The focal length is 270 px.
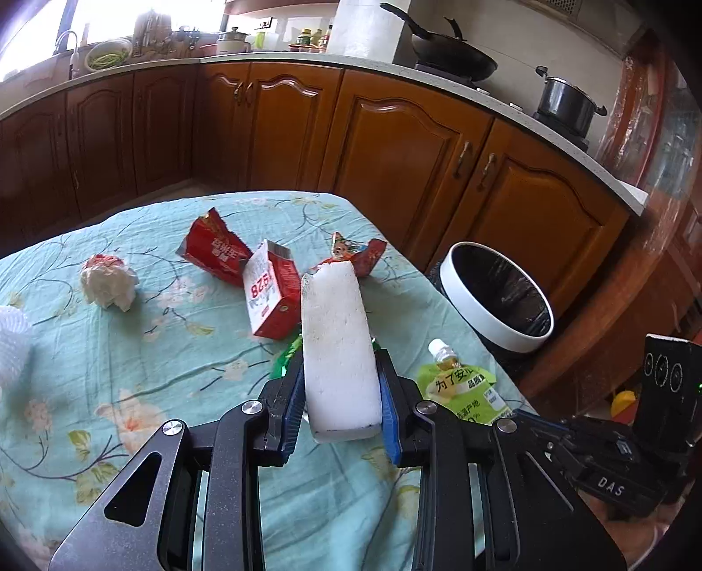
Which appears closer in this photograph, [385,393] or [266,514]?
[385,393]

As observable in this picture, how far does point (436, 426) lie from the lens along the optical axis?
6.9 cm

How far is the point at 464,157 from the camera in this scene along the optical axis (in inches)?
22.02

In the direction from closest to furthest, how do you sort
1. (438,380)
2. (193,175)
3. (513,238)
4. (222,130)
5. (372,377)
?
(372,377) → (438,380) → (513,238) → (222,130) → (193,175)

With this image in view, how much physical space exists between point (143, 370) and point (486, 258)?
1.589ft

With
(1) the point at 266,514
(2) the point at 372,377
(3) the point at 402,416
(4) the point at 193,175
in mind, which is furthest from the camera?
(4) the point at 193,175

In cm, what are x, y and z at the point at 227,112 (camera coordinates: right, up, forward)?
(-48.0, 76.2, 92.0)

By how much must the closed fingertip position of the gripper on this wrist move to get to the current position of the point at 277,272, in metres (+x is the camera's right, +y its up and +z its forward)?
(-0.047, 0.047, 0.078)

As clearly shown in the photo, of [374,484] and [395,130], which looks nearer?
[374,484]

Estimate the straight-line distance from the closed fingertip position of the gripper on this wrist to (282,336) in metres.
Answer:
0.100

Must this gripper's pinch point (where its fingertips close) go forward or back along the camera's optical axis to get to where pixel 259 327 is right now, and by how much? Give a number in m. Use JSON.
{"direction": "forward", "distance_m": 0.073}

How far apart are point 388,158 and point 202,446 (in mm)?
769

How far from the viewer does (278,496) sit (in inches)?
5.29

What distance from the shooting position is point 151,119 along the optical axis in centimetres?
86.3

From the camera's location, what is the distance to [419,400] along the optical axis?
0.084 m

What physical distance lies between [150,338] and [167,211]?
0.745ft

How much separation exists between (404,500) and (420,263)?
72.3cm

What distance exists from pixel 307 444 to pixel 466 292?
0.234 meters

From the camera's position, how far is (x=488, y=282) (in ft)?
1.382

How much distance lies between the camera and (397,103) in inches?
23.06

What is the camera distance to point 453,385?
0.562 feet

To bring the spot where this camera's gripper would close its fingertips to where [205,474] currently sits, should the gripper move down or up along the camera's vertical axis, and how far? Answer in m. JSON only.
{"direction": "down", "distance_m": 0.074}

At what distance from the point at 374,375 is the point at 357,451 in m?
0.112

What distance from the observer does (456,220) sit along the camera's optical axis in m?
0.668

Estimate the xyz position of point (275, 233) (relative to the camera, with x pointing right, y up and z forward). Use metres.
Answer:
(-0.082, 0.072, 0.343)

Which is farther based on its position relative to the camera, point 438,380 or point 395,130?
point 395,130

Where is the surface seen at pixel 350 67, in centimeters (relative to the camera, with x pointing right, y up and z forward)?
(3.7, 63.4, 58.5)
